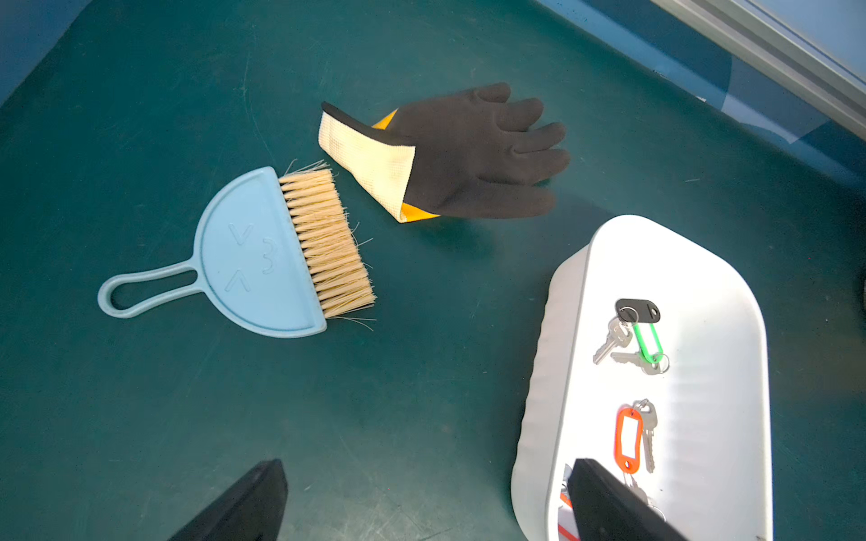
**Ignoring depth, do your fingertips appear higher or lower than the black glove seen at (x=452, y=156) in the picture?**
lower

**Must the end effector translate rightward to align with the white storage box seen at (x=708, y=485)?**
yep

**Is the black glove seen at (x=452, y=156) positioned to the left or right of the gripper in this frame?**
right

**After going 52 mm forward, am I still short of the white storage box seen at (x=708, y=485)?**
yep

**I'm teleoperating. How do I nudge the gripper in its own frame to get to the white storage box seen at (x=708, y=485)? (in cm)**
20.6 to the right; 13.3 down; 7.3 forward

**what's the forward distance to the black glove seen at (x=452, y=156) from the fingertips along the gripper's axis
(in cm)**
20.2

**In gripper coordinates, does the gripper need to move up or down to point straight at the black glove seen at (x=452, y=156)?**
up

